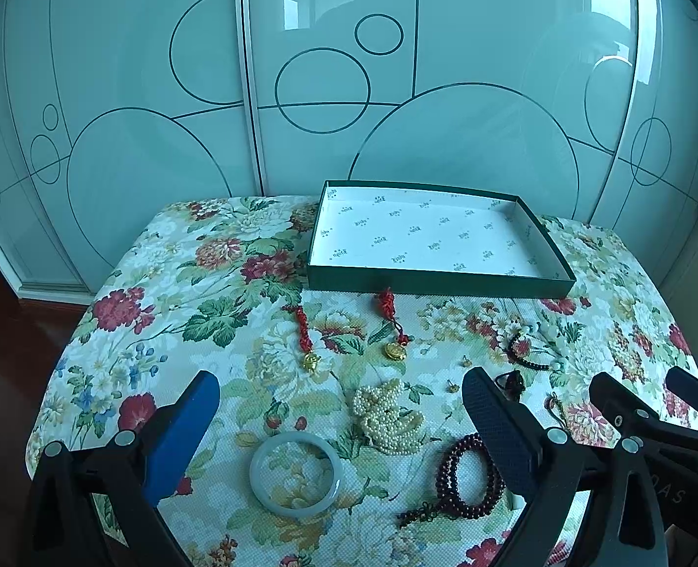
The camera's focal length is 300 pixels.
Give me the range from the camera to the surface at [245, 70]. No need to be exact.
Approx. 37 cm

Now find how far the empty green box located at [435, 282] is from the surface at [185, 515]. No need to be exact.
Approx. 32 cm

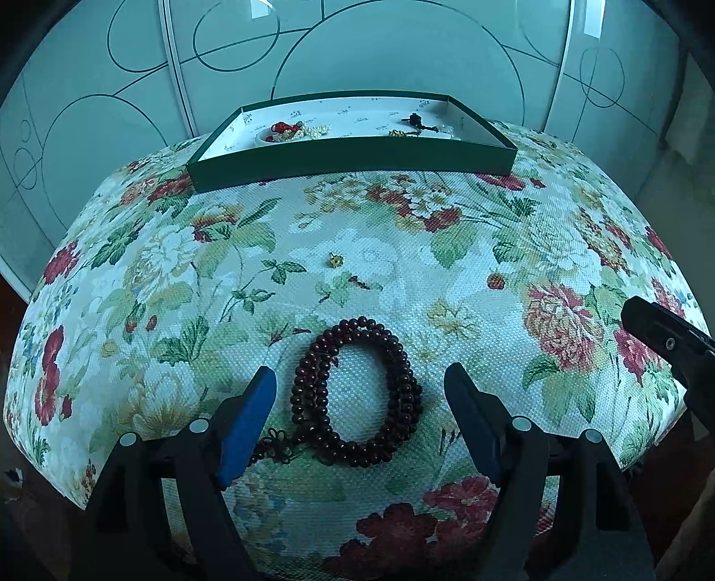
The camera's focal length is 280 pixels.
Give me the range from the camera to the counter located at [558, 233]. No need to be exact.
Approx. 20 cm

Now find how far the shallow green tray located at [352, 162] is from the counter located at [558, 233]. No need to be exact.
Approx. 20 cm

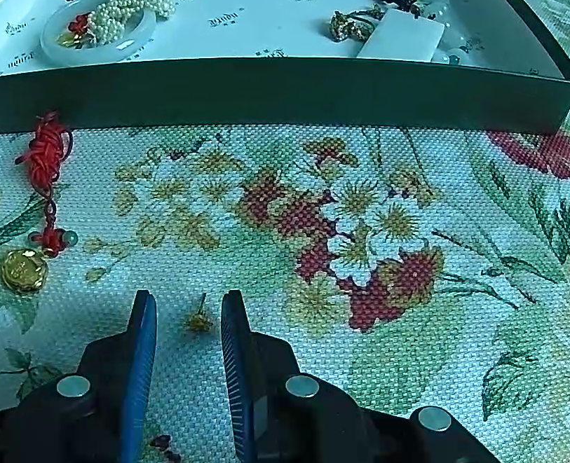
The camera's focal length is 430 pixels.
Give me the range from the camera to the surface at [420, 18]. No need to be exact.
Approx. 21 cm

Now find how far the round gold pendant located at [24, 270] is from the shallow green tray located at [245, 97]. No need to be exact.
Approx. 11 cm

